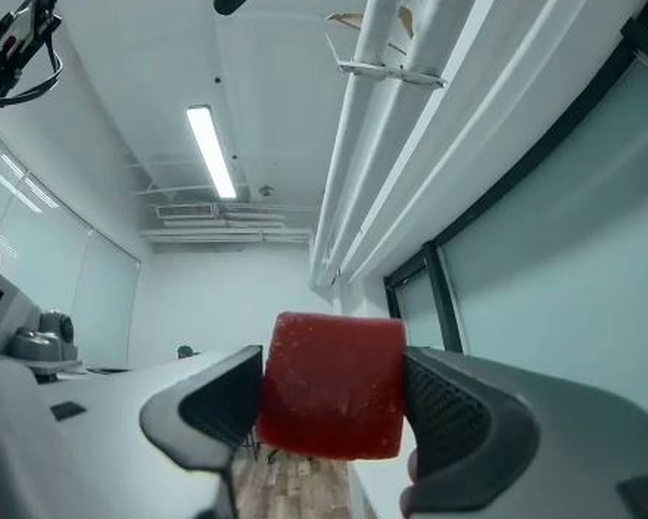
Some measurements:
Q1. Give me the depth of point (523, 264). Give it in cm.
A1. 88.3 centimetres

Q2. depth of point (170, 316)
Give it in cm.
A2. 296.7 centimetres

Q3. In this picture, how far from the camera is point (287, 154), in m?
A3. 2.527 metres

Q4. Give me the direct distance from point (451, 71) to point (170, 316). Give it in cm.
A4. 399.7 centimetres

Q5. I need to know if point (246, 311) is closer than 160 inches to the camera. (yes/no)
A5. yes

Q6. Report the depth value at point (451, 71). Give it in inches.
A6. 25.2 inches

